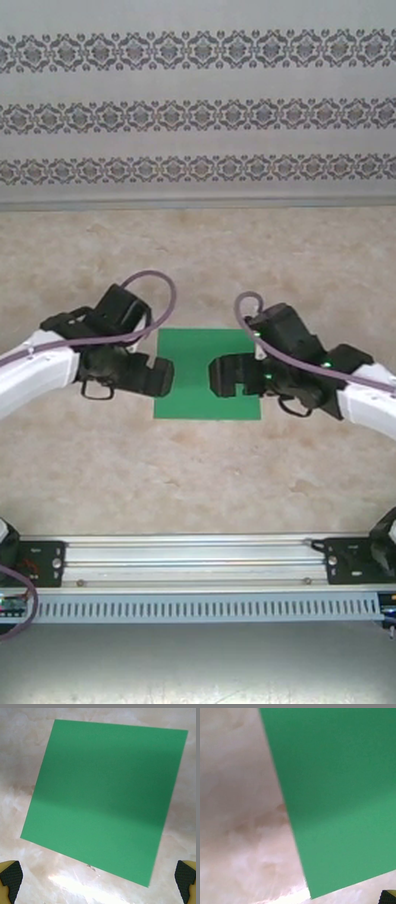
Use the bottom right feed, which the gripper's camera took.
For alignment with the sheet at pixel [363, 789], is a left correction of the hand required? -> No
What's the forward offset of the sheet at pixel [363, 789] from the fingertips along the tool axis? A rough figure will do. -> Around 10 cm
